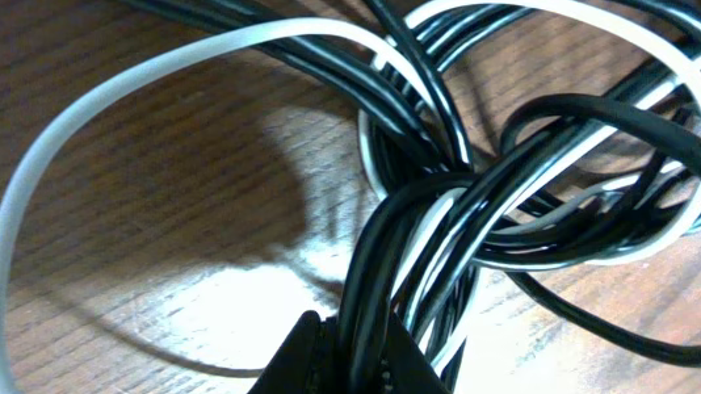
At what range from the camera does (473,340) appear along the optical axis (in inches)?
5.72

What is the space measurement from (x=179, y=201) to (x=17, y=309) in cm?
4.3

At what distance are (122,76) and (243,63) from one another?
0.082 feet

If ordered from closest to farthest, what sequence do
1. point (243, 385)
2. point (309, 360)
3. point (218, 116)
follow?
1. point (309, 360)
2. point (218, 116)
3. point (243, 385)

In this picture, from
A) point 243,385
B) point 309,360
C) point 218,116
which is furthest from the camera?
point 243,385

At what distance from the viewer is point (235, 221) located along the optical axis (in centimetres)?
10.6

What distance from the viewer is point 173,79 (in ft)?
0.30

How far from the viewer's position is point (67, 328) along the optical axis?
10.2cm

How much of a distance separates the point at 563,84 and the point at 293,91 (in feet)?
0.26

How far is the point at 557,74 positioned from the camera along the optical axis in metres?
0.12

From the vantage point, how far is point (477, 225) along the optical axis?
0.10 meters

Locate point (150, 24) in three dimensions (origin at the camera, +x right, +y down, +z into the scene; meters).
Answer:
(-0.041, -0.036, 0.087)

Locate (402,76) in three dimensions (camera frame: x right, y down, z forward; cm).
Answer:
(1.2, -2.8, 10.0)

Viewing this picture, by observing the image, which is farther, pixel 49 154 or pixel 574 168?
pixel 574 168

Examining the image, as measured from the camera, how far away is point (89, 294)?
10.1cm

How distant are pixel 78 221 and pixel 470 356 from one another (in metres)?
0.12

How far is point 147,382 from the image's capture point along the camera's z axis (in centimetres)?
11.3

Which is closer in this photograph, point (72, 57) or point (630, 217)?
point (72, 57)

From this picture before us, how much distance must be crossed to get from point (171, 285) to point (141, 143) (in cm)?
3.6

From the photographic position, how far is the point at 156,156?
0.10m

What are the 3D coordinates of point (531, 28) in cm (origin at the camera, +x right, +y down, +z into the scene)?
(4.9, -4.6, 11.4)

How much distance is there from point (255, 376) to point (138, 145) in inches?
2.83

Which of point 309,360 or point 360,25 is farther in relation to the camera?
point 360,25
